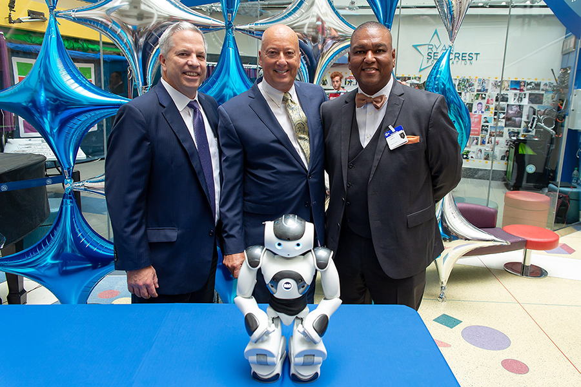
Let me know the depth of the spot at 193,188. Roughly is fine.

2.0 m

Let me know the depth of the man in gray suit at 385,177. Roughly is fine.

2.0 m

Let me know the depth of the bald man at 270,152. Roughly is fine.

2.0 m

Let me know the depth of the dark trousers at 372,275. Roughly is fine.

2.1 m

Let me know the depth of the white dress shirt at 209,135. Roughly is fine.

2.1 m

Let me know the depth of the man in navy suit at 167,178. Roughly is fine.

1.9 m

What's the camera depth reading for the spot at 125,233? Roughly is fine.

1.9 m

